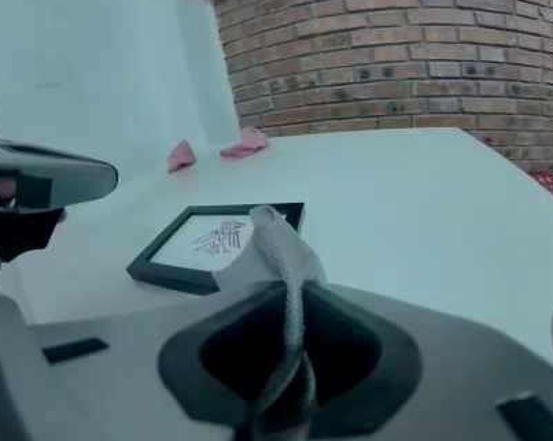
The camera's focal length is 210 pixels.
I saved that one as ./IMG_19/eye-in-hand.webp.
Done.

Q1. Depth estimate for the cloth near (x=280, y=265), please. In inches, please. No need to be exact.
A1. 4 inches.

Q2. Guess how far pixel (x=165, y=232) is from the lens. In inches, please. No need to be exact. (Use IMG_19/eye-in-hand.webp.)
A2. 9 inches.

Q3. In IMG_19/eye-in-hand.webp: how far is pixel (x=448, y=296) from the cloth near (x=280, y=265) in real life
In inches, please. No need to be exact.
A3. 4 inches.

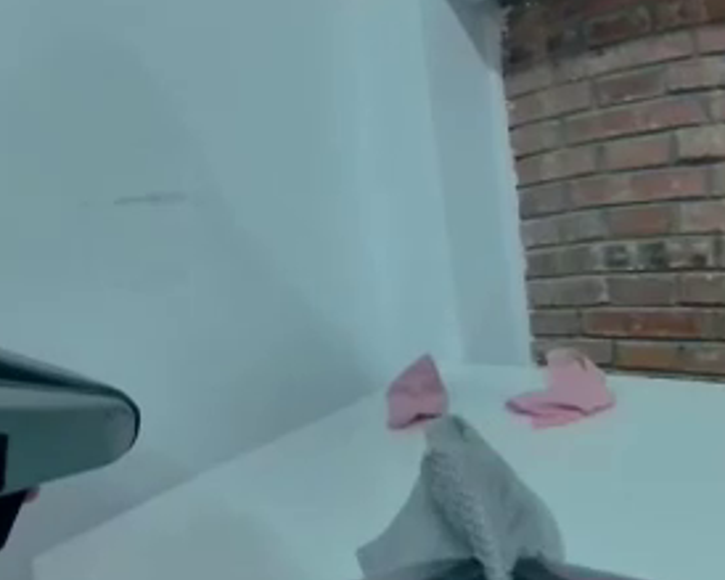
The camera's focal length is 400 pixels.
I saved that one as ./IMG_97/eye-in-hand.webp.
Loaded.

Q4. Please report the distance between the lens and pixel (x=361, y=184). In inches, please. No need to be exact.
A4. 28 inches.

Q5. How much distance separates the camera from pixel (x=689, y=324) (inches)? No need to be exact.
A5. 20 inches.

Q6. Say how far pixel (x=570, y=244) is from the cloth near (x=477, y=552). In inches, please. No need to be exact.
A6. 27 inches.

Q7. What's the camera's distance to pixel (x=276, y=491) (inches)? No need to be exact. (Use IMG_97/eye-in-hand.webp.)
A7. 14 inches.

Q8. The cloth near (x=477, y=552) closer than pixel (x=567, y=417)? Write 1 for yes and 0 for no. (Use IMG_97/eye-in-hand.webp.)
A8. 1

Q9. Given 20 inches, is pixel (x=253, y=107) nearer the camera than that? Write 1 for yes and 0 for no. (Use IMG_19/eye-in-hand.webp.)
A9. 0

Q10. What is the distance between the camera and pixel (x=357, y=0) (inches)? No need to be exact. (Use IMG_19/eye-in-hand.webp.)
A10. 15 inches.

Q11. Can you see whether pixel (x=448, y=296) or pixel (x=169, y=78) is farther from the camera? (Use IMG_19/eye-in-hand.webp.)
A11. Pixel (x=169, y=78).

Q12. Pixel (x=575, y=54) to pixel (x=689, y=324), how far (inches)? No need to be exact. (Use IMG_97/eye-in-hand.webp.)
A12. 20 inches.

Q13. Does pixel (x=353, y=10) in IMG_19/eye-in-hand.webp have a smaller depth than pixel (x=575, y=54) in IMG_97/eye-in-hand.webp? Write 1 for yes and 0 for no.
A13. 1

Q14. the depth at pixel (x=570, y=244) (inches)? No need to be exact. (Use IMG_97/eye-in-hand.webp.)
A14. 26 inches.

